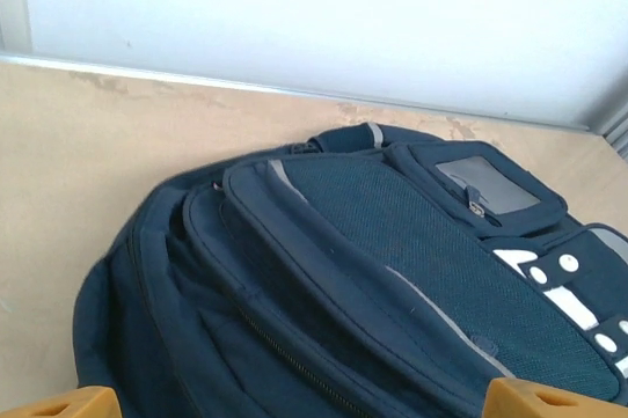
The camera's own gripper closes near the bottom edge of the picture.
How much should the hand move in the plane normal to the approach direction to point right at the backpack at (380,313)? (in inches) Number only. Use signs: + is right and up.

[1.5, -2.3]

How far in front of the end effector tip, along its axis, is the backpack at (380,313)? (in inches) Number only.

4.6

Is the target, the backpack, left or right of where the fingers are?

right

